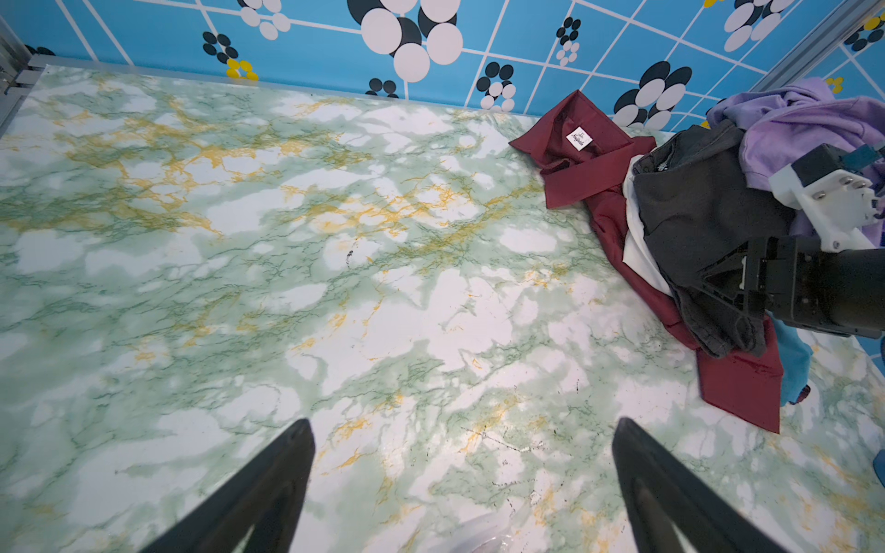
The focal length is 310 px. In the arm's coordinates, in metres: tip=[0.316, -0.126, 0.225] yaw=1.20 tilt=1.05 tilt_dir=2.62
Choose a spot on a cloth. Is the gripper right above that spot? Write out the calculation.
Cloth: pixel (702, 212)
Going straight down, the gripper lands at: (389, 459)
Gap right in the picture: about 0.344 m
Gap up in the picture: about 0.243 m
Picture right, in the arm's axes = (cos(yaw), sin(yaw)) = (cos(1.20), sin(1.20)) = (0.362, 0.932)
Picture up, in the arm's axes = (-sin(yaw), cos(yaw)) = (-0.932, 0.362)
Move = gap right * picture right + gap up * picture up = 0.344 * (0.362, 0.932) + 0.243 * (-0.932, 0.362) = (-0.102, 0.409) m
Goal = tip + move = (0.316, -0.126) + (-0.102, 0.409) = (0.214, 0.283) m
Length of the move = sqrt((-0.102)^2 + 0.409^2) = 0.422 m
Lined up (within 0.02 m)? 0.422 >= 0.02, so no
